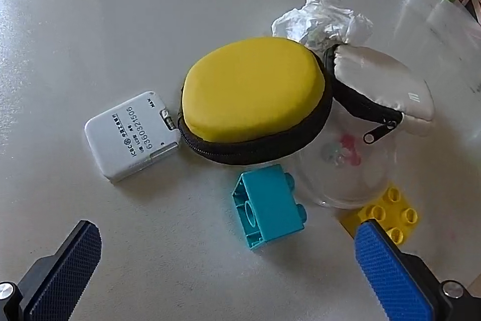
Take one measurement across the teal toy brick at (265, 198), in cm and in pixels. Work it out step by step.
Physical span ≈ 3.1 cm
Edges: (254, 169), (280, 237)
Apparent span = √((280 - 254)² + (237 - 169)²) = 73 px
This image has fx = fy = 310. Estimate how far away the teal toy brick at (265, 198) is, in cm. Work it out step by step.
Distance = focal length × physical span / apparent span = 310 × 3.1 / 73 = 13.2 cm
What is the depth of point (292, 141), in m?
0.131
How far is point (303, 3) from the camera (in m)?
0.242
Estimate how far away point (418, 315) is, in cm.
6.1
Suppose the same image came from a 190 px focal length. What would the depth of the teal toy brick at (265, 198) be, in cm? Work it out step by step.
Distance = focal length × physical span / apparent span = 190 × 3.1 / 73 = 8.1 cm
